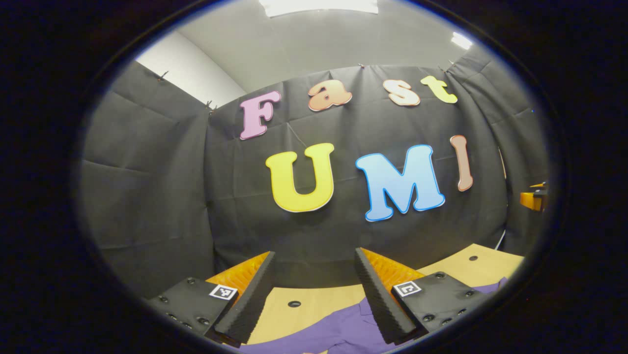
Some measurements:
1. camera to the point at (196, 110) distance pls
Use millimetres.
1027
2. Camera-to-point at (326, 169) range (millimetres)?
816
3. In this picture, how far from the camera is the point at (395, 251) (millimetres)?
620
4. The point at (395, 251) is how far from the point at (366, 225) (millimetres)?
227
5. farther from camera: the point at (319, 245) than the point at (215, 82)?
No.
